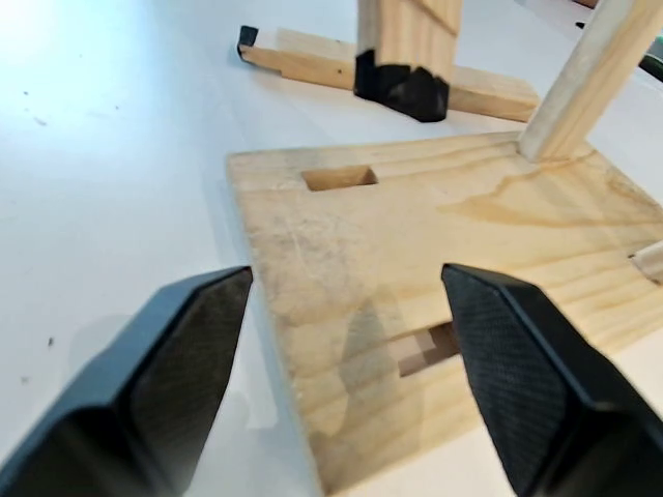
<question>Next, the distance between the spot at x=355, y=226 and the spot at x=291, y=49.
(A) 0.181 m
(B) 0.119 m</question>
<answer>(A) 0.181 m</answer>
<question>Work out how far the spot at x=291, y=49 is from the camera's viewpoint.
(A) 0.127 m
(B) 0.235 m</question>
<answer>(B) 0.235 m</answer>
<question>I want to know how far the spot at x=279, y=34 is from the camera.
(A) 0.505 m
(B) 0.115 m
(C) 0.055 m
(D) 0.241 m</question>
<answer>(D) 0.241 m</answer>
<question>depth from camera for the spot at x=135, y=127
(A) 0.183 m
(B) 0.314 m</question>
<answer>(A) 0.183 m</answer>
